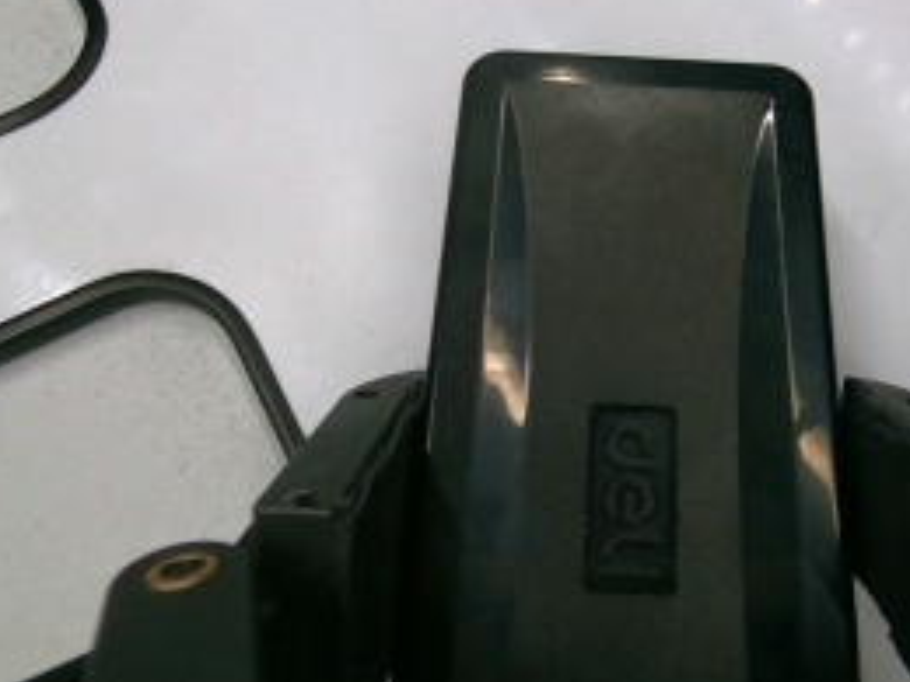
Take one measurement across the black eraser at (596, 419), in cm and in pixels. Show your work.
Actual size ≈ 4.2 cm
Opposite edges: (432, 419), (831, 419)
Size in pixels = 831 - 432 = 399 px
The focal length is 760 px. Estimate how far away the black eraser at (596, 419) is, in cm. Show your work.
Depth = focal length × actual size / size in pixels = 760 × 4.2 / 399 = 8.0 cm
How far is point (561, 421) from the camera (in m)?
0.080
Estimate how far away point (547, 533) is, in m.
0.076
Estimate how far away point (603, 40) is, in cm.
14.3
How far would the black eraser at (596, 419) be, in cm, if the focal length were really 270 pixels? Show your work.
Depth = focal length × actual size / size in pixels = 270 × 4.2 / 399 = 2.8 cm
